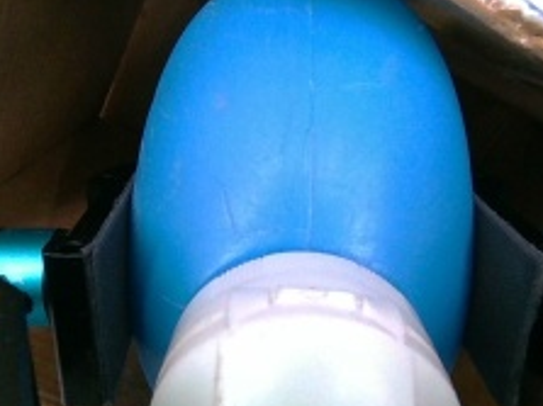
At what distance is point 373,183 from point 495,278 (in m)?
0.027

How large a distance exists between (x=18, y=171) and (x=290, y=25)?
11.1 cm

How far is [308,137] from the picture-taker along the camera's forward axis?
0.265 feet

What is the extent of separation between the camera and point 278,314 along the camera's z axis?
0.203ft

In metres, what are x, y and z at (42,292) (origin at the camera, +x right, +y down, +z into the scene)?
(-0.034, 0.013, 0.077)

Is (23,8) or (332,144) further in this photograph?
(23,8)

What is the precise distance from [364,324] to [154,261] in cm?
3.8

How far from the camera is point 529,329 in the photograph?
8.0 cm

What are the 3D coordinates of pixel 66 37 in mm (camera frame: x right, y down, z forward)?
(-57, -46, 143)

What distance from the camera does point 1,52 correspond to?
105 mm

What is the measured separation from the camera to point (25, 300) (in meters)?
0.073

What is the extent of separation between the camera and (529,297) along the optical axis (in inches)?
3.12

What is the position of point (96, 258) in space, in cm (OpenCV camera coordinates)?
(-2.5, 0.8, 7.5)

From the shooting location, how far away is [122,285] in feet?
0.292

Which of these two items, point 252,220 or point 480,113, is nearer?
point 252,220

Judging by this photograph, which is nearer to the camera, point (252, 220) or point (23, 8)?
point (252, 220)

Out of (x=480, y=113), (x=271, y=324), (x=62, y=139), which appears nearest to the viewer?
(x=271, y=324)

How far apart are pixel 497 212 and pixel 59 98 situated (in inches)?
5.27

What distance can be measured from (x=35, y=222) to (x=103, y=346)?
86 mm

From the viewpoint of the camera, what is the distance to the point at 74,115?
194 millimetres

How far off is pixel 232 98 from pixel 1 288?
0.144ft

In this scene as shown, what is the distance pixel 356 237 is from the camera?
78 mm

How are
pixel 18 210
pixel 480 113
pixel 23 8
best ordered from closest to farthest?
pixel 23 8 < pixel 18 210 < pixel 480 113
